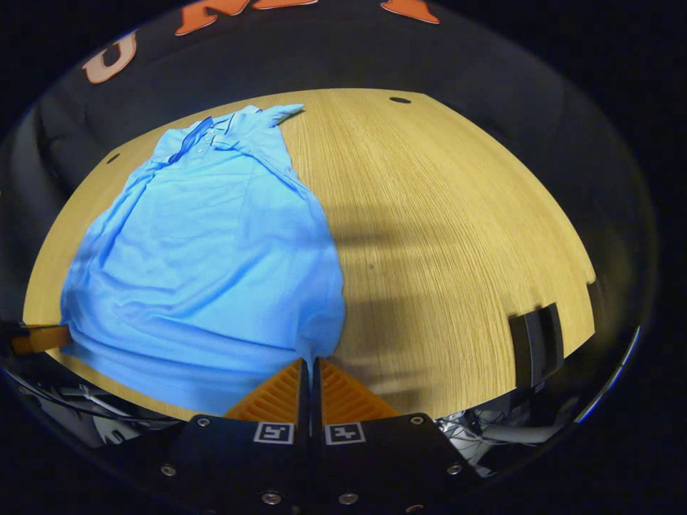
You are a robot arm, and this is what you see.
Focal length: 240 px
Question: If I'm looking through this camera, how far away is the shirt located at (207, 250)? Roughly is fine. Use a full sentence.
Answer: From the lens, the shirt located at (207, 250) is about 7 in away.

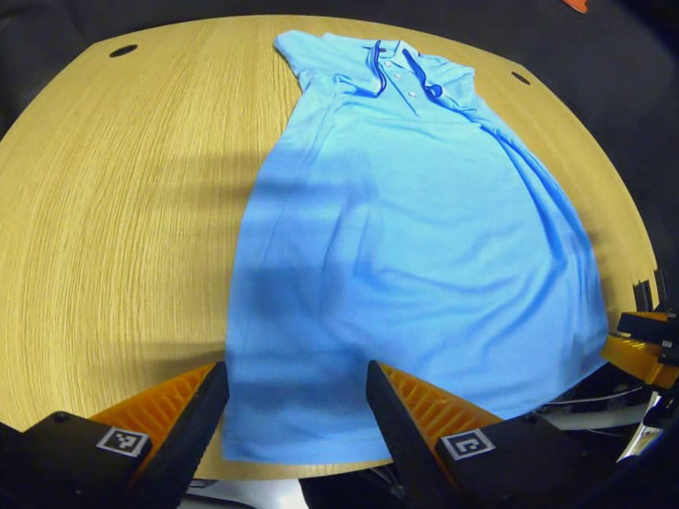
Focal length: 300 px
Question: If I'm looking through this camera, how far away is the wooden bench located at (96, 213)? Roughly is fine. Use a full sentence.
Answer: From the lens, the wooden bench located at (96, 213) is about 7 in away.

